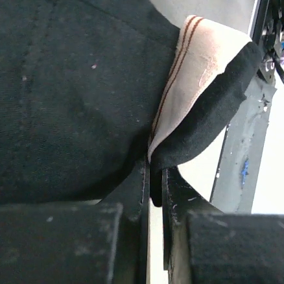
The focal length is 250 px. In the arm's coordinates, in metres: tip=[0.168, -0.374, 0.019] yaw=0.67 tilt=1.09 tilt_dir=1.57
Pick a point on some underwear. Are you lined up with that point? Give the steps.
Underwear: pixel (61, 89)
Going straight down, the gripper lands at: (156, 161)
Offset right in the image ≈ -0.061 m
Offset up in the image ≈ 0.039 m
Image right, in the arm's axes = (cos(yaw), sin(yaw)) = (cos(0.67), sin(0.67)) = (0.784, 0.621)
Image up, in the arm's axes = (-sin(yaw), cos(yaw)) = (-0.621, 0.784)
Move = offset right * image right + offset up * image up = -0.061 * (0.784, 0.621) + 0.039 * (-0.621, 0.784) = (-0.072, -0.007) m
New position = tip + move = (0.168, -0.374) + (-0.072, -0.007) = (0.096, -0.381) m
Distance to move = sqrt((-0.072)^2 + (-0.007)^2) = 0.072 m
Lined up (within 0.02 m)? 0.072 >= 0.02, so no
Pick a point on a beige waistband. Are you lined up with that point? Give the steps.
Beige waistband: pixel (194, 71)
Going straight down, the gripper lands at: (156, 161)
Offset right in the image ≈ 0.004 m
Offset up in the image ≈ 0.050 m
Image right, in the arm's axes = (cos(yaw), sin(yaw)) = (cos(0.67), sin(0.67)) = (0.784, 0.621)
Image up, in the arm's axes = (-sin(yaw), cos(yaw)) = (-0.621, 0.784)
Move = offset right * image right + offset up * image up = 0.004 * (0.784, 0.621) + 0.050 * (-0.621, 0.784) = (-0.028, 0.042) m
New position = tip + move = (0.168, -0.374) + (-0.028, 0.042) = (0.140, -0.332) m
Distance to move = sqrt((-0.028)^2 + 0.042^2) = 0.050 m
Lined up (within 0.02 m)? 0.050 >= 0.02, so no
